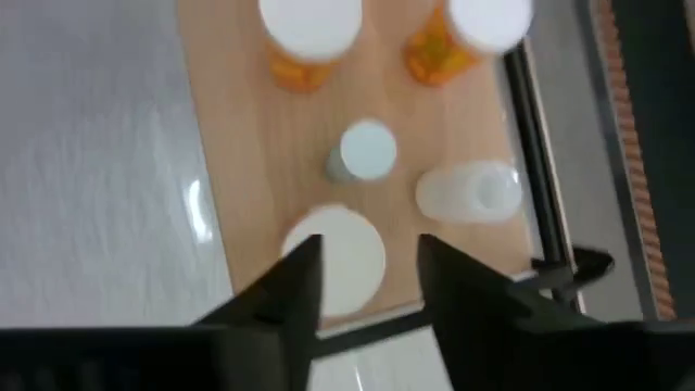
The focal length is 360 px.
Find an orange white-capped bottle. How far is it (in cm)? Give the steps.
Location: (312, 26)
Edge pixels: (268, 46), (351, 46)
Apparent size = 351 - 268 = 83 px
True size ≈ 3.6 cm
Depth = focal length × true size / apparent size = 360 × 3.6 / 83 = 15.6 cm
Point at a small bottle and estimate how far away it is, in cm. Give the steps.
Location: (467, 193)
Edge pixels: (469, 163), (469, 222)
Apparent size = 222 - 163 = 59 px
True size ≈ 3.0 cm
Depth = focal length × true size / apparent size = 360 × 3.0 / 59 = 18.3 cm
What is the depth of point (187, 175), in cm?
33.2
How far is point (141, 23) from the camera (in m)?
0.34
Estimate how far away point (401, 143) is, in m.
0.22
